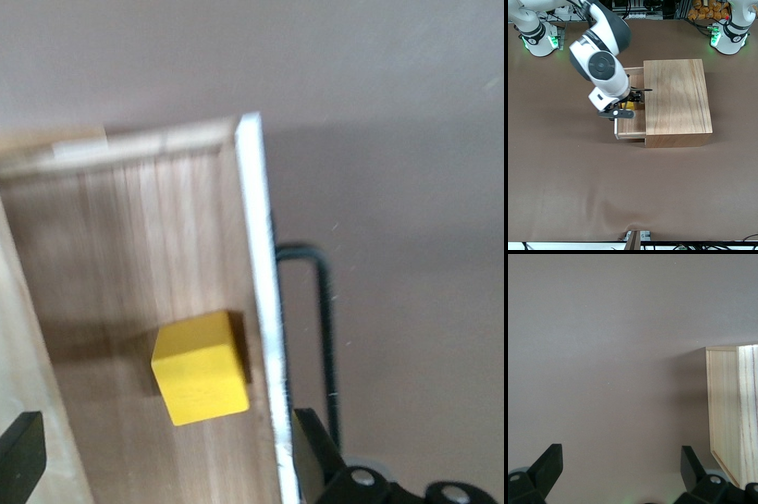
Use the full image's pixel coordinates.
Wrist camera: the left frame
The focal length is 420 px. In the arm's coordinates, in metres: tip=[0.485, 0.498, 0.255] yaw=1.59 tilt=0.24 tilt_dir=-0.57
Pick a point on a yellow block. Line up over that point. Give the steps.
Yellow block: pixel (200, 368)
Where the gripper would land: (204, 291)
Gap right in the picture ≈ 0.002 m
Gap up in the picture ≈ -0.029 m
Picture right, in the arm's axes = (cos(yaw), sin(yaw)) = (cos(1.59), sin(1.59)) = (-0.019, 1.000)
Picture up, in the arm's axes = (-sin(yaw), cos(yaw)) = (-1.000, -0.019)
Move = gap right · picture right + gap up · picture up = 0.002 · (-0.019, 1.000) + (-0.029) · (-1.000, -0.019) = (0.029, 0.003) m
Goal = tip + move = (0.485, 0.498) + (0.029, 0.003) = (0.514, 0.501) m
Distance to move = √(0.029² + 0.003²) = 0.029 m
Lined up before the move (within 0.02 m)? 0.029 ≥ 0.02, so no
